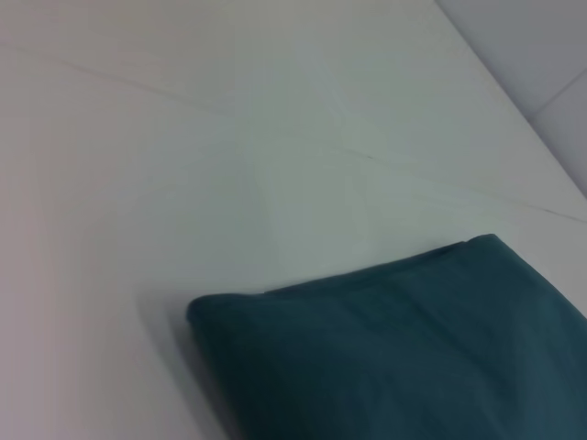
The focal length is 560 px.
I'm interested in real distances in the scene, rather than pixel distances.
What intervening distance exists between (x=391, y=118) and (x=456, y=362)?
0.970 feet

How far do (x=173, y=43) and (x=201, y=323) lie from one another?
21.0cm

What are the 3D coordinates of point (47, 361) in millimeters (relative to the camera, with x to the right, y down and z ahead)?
(-76, 44, 178)

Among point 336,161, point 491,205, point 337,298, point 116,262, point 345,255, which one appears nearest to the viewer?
point 116,262

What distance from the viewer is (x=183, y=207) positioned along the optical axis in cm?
26.2

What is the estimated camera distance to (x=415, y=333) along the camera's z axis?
0.26 metres

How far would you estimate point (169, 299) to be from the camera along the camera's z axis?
22.3 cm

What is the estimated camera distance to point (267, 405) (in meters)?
0.19

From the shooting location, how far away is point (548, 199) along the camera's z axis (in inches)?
25.27

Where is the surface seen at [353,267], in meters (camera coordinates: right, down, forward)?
(0.037, 0.025, 0.315)

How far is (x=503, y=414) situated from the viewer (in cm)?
23.5

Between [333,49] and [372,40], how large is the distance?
0.11 metres

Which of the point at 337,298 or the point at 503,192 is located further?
the point at 503,192

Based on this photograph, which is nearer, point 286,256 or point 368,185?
point 286,256

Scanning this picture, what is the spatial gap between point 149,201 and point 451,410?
0.15m

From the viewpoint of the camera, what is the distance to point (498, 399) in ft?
0.79

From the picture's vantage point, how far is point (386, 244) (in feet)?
1.16

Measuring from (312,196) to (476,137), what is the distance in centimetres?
35.8

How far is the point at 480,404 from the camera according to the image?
233mm

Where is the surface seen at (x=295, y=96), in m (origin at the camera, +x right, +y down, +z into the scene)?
(0.006, -0.094, 0.411)

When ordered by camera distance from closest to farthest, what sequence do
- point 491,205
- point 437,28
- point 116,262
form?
1. point 116,262
2. point 491,205
3. point 437,28

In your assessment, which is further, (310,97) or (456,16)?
(456,16)

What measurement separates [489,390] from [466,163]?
1.128 ft
